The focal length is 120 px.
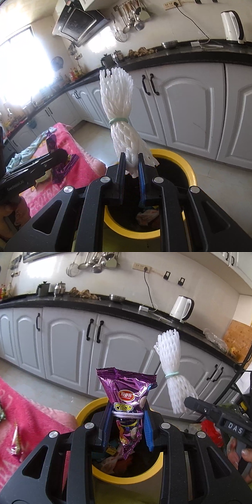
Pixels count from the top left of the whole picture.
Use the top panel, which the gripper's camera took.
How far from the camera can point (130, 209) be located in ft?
1.24

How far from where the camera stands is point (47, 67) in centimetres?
182.0

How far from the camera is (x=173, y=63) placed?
433mm

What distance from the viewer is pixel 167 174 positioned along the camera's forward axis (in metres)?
0.36

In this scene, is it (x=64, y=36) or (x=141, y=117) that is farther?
(x=64, y=36)

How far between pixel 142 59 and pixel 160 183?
599 mm

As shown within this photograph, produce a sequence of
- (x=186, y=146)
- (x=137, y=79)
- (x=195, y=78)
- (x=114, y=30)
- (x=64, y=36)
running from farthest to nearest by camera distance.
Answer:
(x=64, y=36)
(x=114, y=30)
(x=186, y=146)
(x=137, y=79)
(x=195, y=78)

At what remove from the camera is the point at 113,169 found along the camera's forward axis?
0.310ft

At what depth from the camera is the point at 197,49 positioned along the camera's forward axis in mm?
380

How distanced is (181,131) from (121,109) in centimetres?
63.0

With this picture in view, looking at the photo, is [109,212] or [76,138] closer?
[109,212]

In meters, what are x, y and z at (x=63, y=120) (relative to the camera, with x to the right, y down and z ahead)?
(-1.038, -0.100, 1.786)

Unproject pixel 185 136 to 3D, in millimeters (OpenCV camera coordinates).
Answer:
(367, 63, 670)

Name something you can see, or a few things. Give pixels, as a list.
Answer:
- white foam fruit net (120, 108)

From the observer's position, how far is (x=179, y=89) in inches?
19.89

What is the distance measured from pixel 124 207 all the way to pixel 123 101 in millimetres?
388

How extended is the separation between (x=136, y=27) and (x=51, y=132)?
1.22 meters

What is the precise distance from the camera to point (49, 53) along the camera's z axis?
68.84 inches
